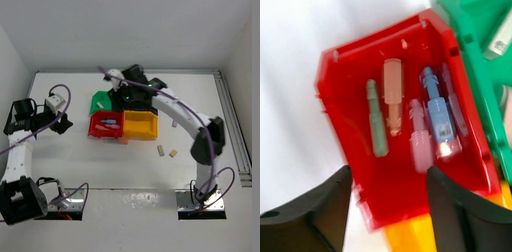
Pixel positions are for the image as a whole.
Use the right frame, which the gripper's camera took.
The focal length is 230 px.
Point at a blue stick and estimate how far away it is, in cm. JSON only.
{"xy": [438, 117], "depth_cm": 24.6}
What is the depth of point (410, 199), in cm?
21.6
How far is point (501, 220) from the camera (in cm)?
6.2
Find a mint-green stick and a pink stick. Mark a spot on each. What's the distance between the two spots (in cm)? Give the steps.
Mint-green stick: at (376, 119), depth ≈ 24.8 cm
Pink stick: at (419, 143), depth ≈ 25.4 cm
Difference in the image plane ≈ 5.4 cm
Depth difference = 25.4 − 24.8 = 0.6 cm
Total distance = √(difference in the image plane² + depth difference²) = √(5.4² + 0.6²) = 5.4 cm
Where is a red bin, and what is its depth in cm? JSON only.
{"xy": [395, 187], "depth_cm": 25.2}
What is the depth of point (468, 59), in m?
0.181
